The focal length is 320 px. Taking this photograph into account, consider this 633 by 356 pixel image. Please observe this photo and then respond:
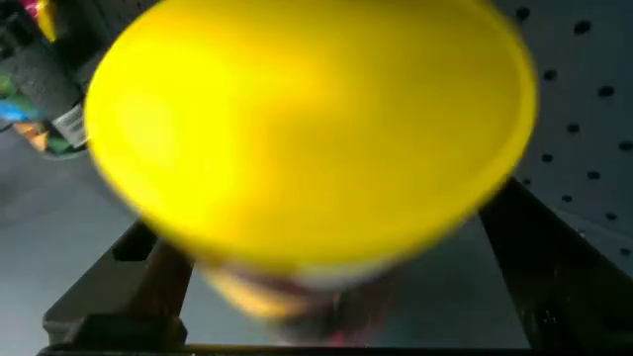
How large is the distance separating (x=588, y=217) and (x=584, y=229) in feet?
0.042

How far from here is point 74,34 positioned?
1.287 feet

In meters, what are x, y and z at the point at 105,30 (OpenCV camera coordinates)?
(-0.257, -0.182, 0.389)

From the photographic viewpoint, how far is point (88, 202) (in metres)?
0.286

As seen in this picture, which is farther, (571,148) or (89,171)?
(89,171)

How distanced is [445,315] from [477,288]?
34mm

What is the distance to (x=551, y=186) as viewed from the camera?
225mm

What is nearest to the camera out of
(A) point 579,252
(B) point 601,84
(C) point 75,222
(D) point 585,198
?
(A) point 579,252

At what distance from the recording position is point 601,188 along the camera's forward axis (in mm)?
207

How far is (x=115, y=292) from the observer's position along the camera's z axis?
0.234 ft

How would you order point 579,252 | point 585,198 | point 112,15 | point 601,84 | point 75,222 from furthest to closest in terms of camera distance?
point 112,15, point 75,222, point 585,198, point 601,84, point 579,252

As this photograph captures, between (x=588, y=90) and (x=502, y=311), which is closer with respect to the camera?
(x=588, y=90)

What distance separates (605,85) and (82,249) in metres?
0.365

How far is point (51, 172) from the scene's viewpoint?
30.5 cm

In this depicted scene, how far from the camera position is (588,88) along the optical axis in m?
0.178

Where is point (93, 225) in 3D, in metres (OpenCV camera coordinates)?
(-0.189, 0.037, 0.272)

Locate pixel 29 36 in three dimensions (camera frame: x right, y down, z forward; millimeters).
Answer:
(-215, -108, 241)

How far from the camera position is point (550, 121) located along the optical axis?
0.199m

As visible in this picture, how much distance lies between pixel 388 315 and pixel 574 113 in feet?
0.565

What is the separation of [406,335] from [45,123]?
339mm

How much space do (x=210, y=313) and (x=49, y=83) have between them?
0.227 metres

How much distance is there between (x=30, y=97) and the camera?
0.261 meters

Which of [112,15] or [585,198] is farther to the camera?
[112,15]
